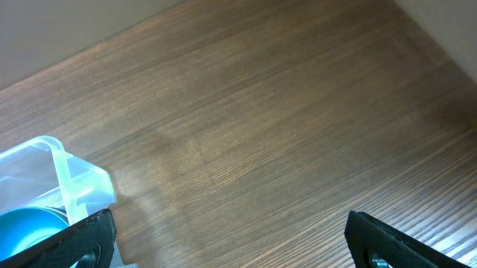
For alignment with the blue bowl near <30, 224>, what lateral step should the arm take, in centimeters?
Should be 30.2 cm to the left.
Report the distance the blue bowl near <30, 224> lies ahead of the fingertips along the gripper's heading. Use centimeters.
18.9 cm in the pointing direction.
